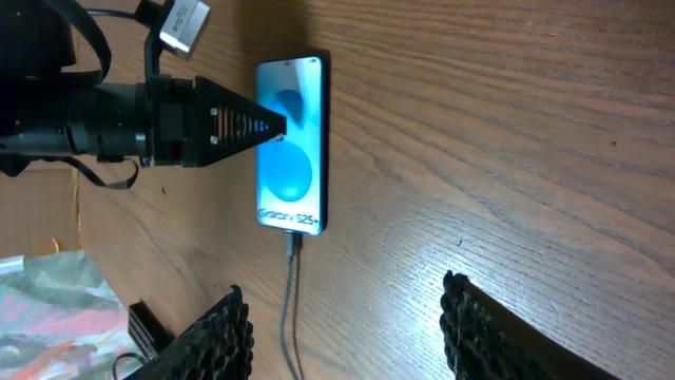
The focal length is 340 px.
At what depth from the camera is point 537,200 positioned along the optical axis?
0.203m

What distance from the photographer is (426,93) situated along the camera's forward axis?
0.788ft

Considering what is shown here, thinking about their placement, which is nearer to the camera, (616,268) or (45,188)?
(616,268)

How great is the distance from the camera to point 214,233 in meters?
0.434

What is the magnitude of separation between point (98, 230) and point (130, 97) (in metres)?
0.631

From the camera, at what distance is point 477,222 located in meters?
0.227

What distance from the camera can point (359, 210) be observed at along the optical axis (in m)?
0.287

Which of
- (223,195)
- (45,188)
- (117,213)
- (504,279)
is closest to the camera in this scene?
(504,279)

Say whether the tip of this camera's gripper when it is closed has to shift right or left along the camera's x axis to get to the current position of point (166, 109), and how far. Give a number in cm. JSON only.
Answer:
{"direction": "left", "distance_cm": 11.7}

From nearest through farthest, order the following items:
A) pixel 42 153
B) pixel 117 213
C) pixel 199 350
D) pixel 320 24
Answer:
pixel 199 350
pixel 42 153
pixel 320 24
pixel 117 213

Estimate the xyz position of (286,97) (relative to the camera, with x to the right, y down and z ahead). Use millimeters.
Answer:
(-43, -82, 309)

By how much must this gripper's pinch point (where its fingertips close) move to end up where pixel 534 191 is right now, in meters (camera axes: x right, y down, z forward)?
(0.120, -0.033, 0.109)

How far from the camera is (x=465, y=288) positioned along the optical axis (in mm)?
84

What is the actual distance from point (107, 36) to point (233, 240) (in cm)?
47.5

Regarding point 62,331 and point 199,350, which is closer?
point 199,350

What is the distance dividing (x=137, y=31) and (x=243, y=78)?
0.933 feet

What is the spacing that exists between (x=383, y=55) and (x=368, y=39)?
0.019 metres

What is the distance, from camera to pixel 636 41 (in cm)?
16.9

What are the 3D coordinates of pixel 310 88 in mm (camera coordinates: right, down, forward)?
(-20, -86, 295)

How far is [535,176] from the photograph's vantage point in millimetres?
202

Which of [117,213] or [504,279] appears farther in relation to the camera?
[117,213]

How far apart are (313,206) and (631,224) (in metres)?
0.217

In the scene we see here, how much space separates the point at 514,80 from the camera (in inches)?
8.06

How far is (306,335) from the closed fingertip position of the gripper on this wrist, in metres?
0.274

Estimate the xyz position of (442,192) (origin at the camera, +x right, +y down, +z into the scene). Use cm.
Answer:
(7.6, 0.3, 24.0)

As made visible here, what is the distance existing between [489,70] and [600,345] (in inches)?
6.76

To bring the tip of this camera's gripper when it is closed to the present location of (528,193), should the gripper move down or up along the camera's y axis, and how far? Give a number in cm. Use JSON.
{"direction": "up", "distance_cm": 3.2}
